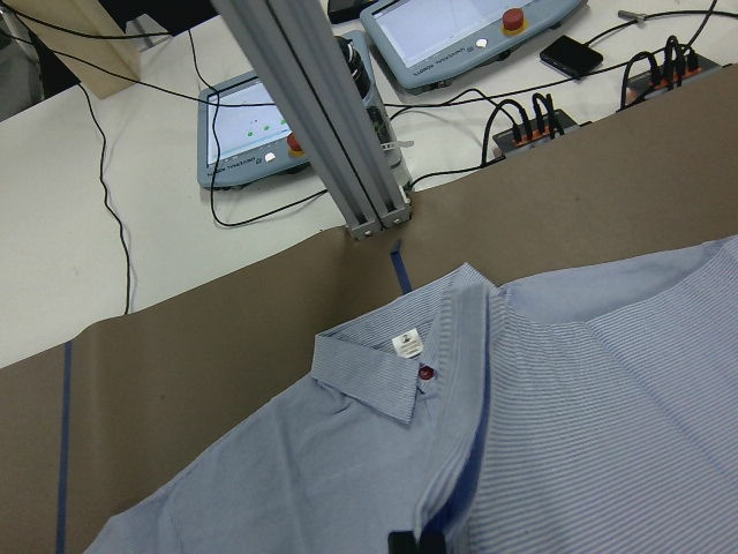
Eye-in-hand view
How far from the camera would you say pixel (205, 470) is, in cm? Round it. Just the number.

50

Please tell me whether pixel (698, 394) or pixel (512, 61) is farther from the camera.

pixel (512, 61)

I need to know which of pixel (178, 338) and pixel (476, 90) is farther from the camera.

pixel (476, 90)

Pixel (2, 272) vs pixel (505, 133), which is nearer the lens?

pixel (505, 133)

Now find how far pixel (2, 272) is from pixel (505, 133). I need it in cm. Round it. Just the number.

83

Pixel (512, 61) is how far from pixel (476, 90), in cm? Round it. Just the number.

7

